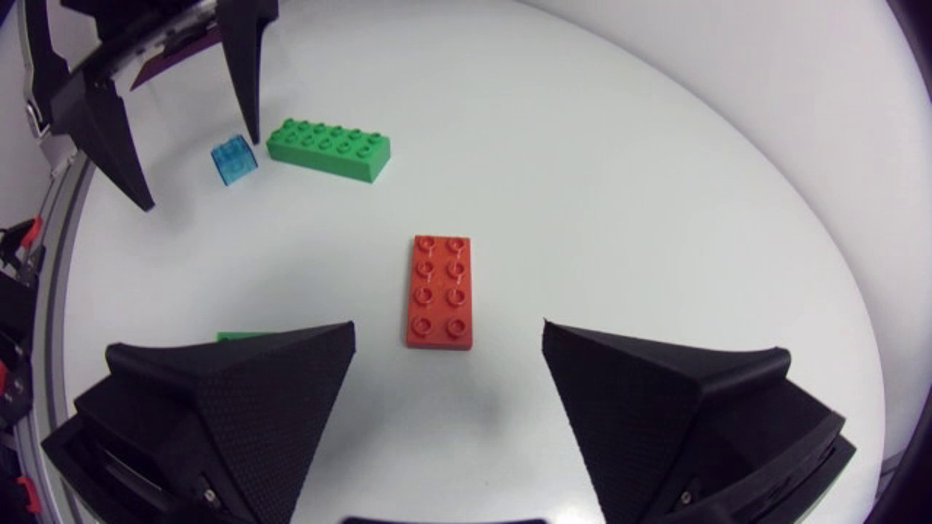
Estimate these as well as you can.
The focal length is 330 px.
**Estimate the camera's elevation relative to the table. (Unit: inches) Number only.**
6.2

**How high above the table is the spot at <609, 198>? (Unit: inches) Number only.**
0.0

